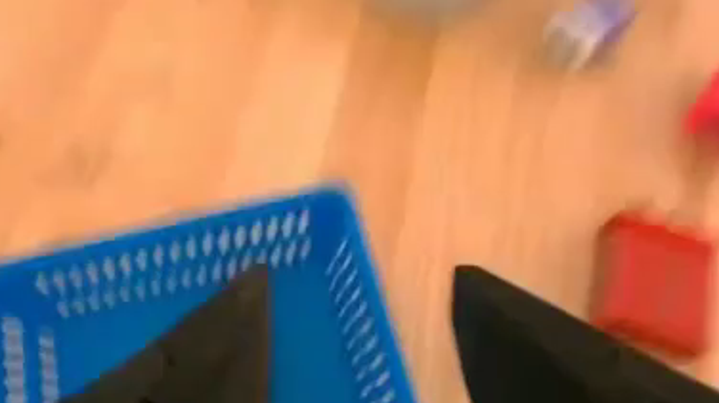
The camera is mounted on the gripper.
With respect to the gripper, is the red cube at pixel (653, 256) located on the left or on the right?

Right

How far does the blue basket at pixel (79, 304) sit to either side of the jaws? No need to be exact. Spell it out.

Left: eleven centimetres

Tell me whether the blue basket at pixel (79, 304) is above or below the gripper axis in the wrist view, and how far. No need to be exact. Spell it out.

Down: nine centimetres

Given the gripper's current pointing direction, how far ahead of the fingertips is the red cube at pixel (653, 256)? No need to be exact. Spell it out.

Fifteen centimetres

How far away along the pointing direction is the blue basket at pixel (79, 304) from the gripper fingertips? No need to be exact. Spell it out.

Fifteen centimetres

